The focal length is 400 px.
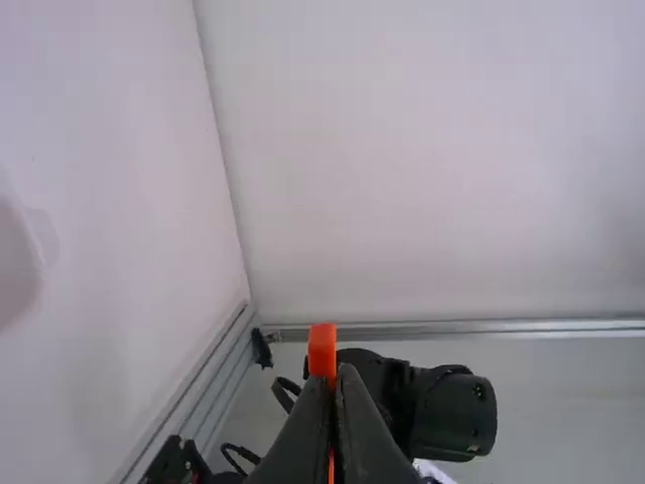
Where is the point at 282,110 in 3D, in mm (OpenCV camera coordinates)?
(-107, -300, 869)

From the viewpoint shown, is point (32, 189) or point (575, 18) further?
point (575, 18)

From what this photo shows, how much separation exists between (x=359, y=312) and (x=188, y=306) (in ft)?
1.442

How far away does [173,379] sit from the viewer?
0.664 m

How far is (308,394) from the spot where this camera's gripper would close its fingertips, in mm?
19

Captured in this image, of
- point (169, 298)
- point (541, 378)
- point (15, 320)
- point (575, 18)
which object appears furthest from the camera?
point (541, 378)

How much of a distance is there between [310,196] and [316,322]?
33.4 cm

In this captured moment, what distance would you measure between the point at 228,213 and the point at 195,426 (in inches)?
18.22

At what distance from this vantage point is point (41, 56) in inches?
17.53

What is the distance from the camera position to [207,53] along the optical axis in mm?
853

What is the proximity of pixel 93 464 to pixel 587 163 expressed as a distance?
99.9 cm

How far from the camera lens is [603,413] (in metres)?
0.972

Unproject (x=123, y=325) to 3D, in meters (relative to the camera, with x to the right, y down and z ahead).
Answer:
(-0.292, 0.111, 0.550)

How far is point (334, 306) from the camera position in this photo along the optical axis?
1.010 m

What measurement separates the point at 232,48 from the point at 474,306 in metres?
0.810

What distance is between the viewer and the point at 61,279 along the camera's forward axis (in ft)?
1.487

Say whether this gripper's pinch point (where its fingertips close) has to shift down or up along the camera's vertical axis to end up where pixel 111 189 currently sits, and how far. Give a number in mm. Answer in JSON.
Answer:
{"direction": "up", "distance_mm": 113}

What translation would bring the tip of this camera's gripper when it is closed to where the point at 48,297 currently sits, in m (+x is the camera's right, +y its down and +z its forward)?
(-0.314, 0.023, 0.338)

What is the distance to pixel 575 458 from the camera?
1.003 metres

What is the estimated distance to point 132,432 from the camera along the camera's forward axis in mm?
553

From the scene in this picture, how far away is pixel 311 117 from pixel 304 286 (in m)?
0.411

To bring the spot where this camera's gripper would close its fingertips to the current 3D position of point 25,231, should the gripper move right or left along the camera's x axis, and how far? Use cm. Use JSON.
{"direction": "left", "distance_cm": 28.7}

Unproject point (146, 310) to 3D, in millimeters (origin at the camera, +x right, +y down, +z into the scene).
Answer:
(-284, 99, 603)

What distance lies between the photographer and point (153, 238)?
0.632 metres

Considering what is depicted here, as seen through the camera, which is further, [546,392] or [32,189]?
[546,392]

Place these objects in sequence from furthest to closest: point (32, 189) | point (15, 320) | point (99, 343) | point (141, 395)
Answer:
1. point (141, 395)
2. point (99, 343)
3. point (32, 189)
4. point (15, 320)

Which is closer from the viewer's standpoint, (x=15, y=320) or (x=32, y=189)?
(x=15, y=320)
